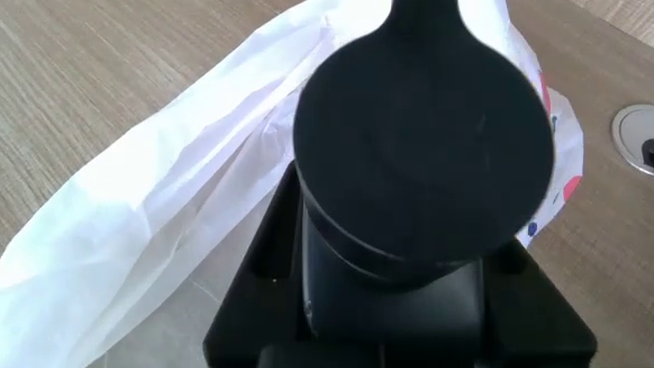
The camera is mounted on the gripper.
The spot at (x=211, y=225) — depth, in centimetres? 23
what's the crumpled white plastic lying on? a brownish wood-grain surface
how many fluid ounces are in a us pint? there are 16 us fluid ounces in a us pint.
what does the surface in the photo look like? it's a brownish surface with a wood-grain pattern.
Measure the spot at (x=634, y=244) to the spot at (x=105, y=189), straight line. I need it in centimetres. 31
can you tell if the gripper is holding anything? can't tell, the black parts block the view
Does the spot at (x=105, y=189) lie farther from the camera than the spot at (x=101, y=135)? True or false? False
